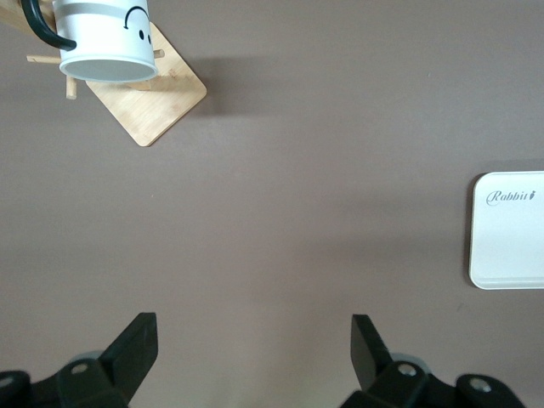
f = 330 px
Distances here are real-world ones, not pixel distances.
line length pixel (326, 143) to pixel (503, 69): 13 inches
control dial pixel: no control dial in view
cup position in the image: (106, 43)
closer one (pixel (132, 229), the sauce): sauce not found
